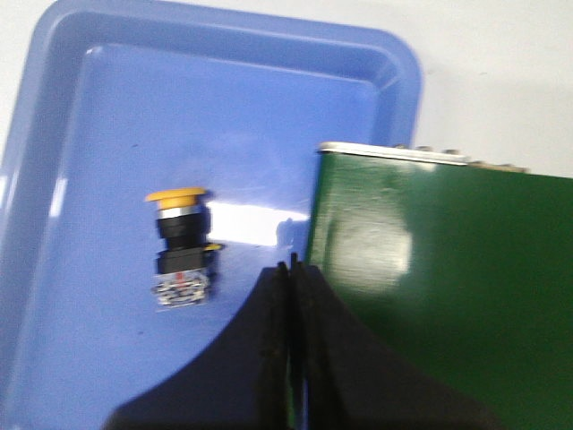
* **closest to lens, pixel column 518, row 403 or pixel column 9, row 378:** pixel column 518, row 403
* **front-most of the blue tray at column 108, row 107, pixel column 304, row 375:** pixel column 304, row 375
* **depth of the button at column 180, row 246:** 27.9 cm
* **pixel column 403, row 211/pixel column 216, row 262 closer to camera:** pixel column 403, row 211
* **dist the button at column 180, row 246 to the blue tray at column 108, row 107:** 11.7 cm
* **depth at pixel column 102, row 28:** 30.0 cm
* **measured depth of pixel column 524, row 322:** 22.8 cm
